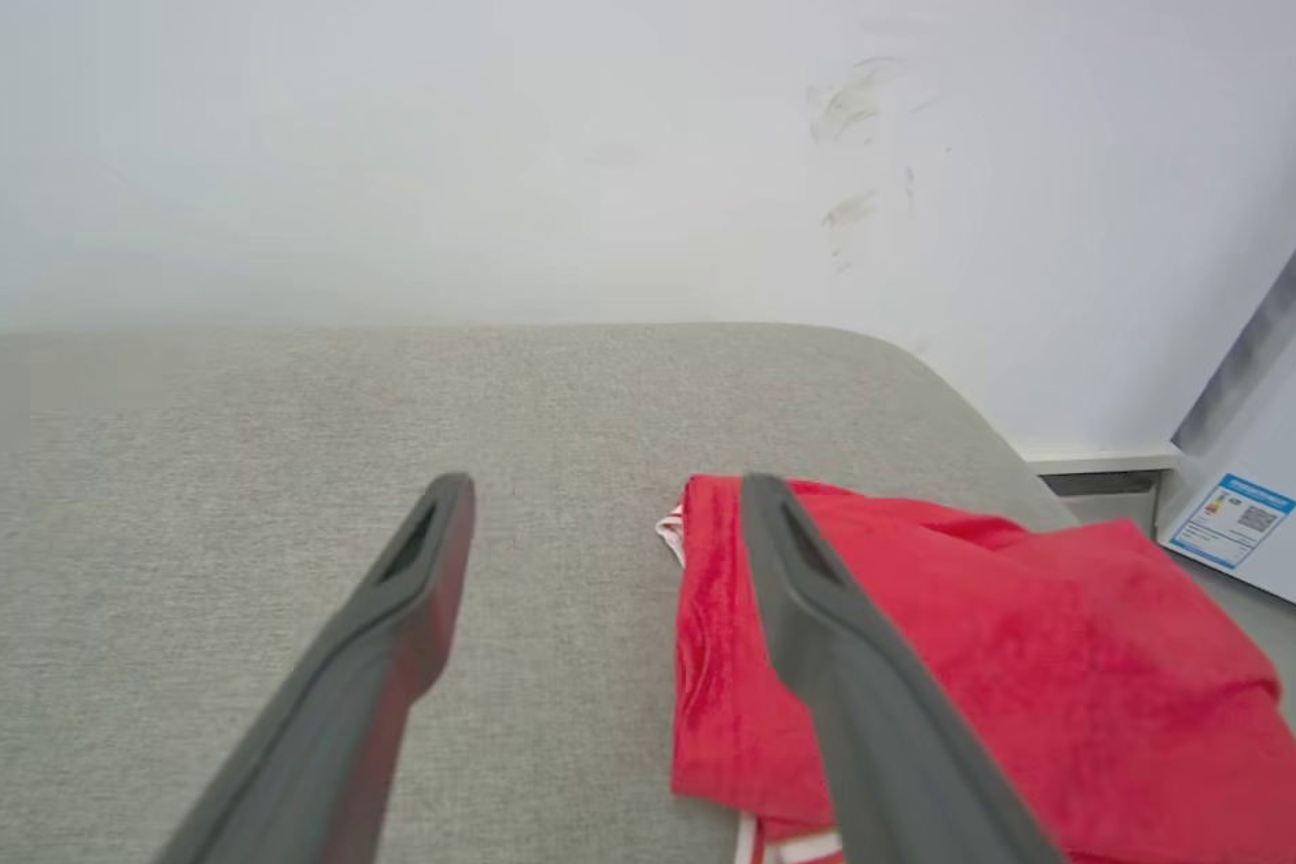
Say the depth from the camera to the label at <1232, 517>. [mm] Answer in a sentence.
The estimated depth of the label at <1232, 517> from the camera is 732 mm.
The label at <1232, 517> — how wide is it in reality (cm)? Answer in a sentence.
The real width of the label at <1232, 517> is roughly 10.4 cm.
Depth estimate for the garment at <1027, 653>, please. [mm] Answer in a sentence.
Seen from the camera, the garment at <1027, 653> lies at a depth of 205 mm.
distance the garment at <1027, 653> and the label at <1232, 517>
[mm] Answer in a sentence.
From the garment at <1027, 653> to the label at <1232, 517> it is 792 mm.
